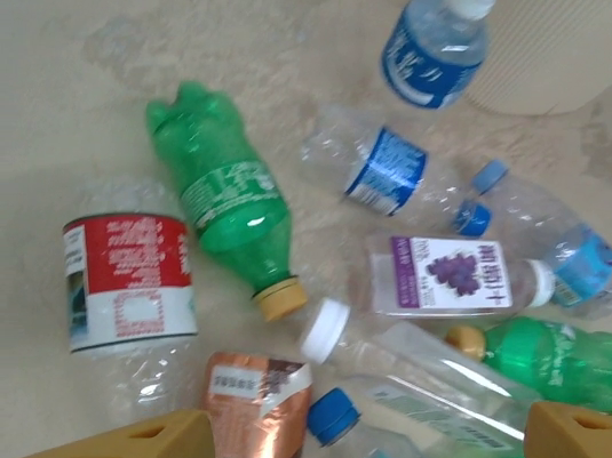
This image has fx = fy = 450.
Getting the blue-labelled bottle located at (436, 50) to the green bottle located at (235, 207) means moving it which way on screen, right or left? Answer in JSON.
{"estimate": "left"}

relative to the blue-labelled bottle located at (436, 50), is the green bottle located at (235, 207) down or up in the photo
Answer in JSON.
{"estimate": "down"}

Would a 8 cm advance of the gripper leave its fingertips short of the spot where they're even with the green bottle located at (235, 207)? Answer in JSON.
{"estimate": true}

